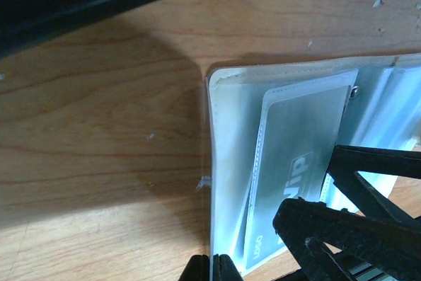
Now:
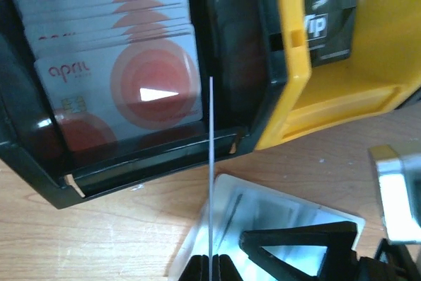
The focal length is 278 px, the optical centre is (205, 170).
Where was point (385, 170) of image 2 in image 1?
moved
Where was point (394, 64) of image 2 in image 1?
out of view
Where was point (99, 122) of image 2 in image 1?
out of view
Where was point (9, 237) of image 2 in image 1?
out of view
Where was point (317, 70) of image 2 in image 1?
out of view
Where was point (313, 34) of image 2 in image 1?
out of view
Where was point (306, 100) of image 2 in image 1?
out of view
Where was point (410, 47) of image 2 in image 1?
out of view
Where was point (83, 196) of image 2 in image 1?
out of view
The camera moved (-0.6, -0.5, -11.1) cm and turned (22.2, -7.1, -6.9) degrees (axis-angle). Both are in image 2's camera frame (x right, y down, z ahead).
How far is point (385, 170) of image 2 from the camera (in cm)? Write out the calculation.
Match in image 1: it moved, so can't triangulate
Depth by eye ≈ 12.0 cm
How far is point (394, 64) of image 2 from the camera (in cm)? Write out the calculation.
Match in image 1: out of view, so can't triangulate
Depth by eye ≈ 18.8 cm
